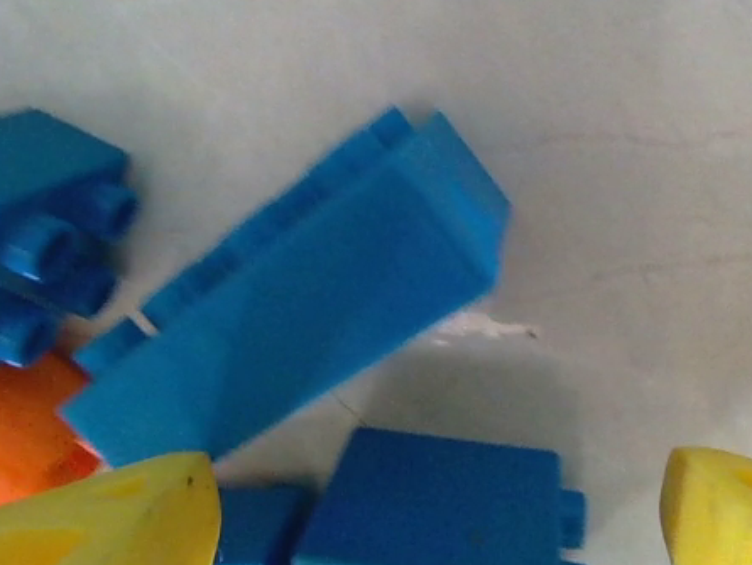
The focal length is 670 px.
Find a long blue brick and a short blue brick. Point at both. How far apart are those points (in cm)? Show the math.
Long blue brick: at (291, 300), depth ≈ 8.0 cm
Short blue brick: at (443, 528), depth ≈ 10.0 cm
Difference across the image ≈ 4.1 cm
Depth difference = 10.0 − 8.0 = 2.0 cm
Straight-line distance = √(difference across the image² + depth difference²) = √(4.1² + 2.0²) = 4.6 cm
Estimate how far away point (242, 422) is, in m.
0.088
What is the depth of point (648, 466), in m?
0.115
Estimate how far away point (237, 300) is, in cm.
8.1
